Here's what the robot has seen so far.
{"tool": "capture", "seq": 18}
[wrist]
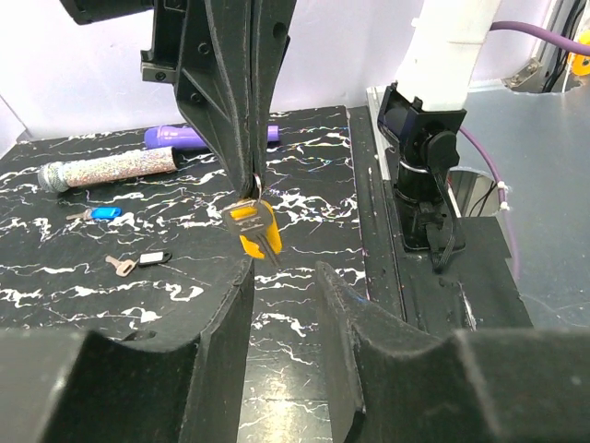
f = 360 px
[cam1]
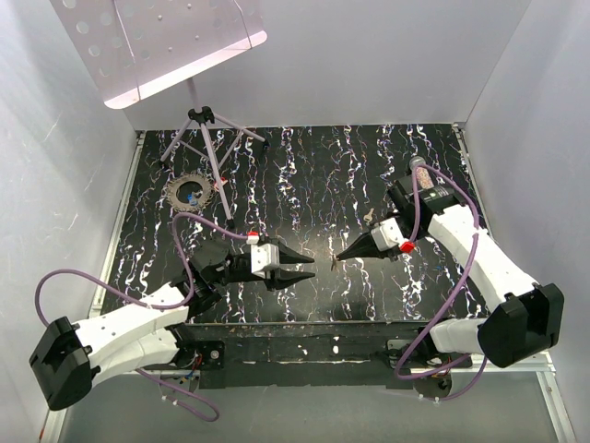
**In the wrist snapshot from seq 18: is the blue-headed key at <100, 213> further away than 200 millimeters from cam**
yes

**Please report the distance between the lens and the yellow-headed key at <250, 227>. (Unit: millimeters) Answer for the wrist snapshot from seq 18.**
The yellow-headed key at <250, 227> sits about 183 millimeters away.

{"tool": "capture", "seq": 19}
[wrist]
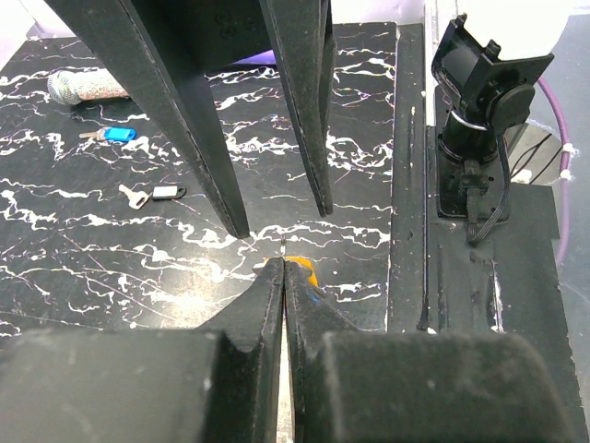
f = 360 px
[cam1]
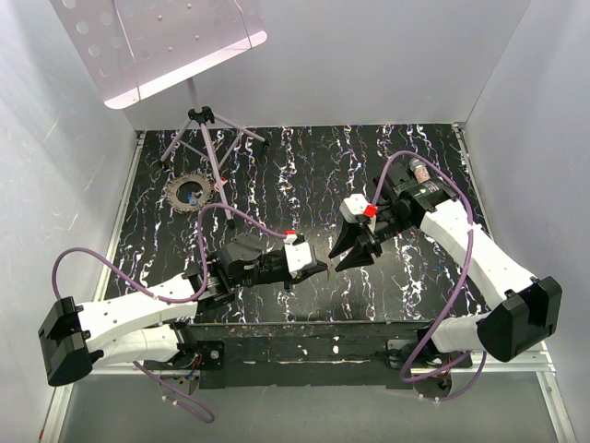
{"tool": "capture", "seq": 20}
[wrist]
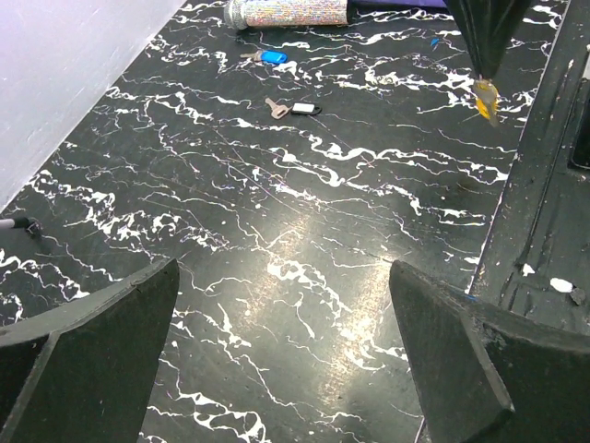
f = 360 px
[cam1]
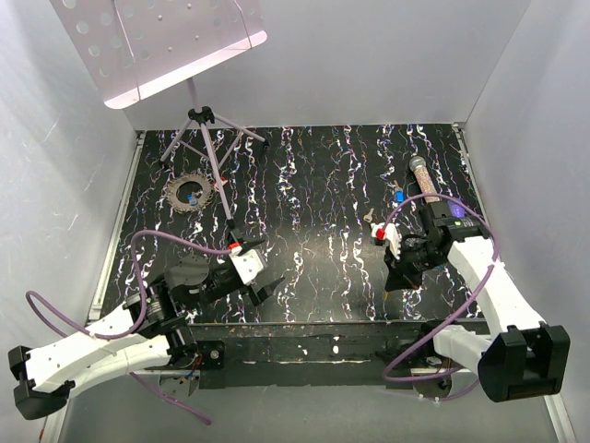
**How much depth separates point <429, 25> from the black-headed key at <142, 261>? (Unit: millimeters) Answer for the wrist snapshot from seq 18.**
Looks like 145 millimeters.

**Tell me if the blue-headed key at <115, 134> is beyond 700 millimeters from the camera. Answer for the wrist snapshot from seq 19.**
no

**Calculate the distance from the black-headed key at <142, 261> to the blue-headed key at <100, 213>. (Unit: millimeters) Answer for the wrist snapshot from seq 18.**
The distance is about 144 millimeters.

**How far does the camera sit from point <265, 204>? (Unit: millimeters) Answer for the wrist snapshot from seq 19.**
Around 427 millimeters.

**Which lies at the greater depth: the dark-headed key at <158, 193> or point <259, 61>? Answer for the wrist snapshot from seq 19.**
I think point <259, 61>.

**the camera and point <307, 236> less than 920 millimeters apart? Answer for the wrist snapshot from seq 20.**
yes

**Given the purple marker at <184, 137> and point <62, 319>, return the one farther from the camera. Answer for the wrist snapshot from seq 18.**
That's the purple marker at <184, 137>.

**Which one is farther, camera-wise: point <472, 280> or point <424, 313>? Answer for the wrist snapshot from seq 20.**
That's point <472, 280>.

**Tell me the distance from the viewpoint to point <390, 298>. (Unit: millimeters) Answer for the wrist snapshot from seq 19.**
The camera is 355 millimeters from point <390, 298>.

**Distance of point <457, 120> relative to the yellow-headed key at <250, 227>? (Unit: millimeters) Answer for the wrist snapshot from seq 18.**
That's roughly 297 millimeters.

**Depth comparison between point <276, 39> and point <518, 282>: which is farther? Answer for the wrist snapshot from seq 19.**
Point <518, 282> lies farther out.

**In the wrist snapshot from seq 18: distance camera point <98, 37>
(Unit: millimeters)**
I'd say 637 millimeters.

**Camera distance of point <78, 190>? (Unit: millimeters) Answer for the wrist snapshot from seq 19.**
482 millimeters, roughly.

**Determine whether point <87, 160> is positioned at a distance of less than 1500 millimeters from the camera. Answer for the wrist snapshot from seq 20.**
yes

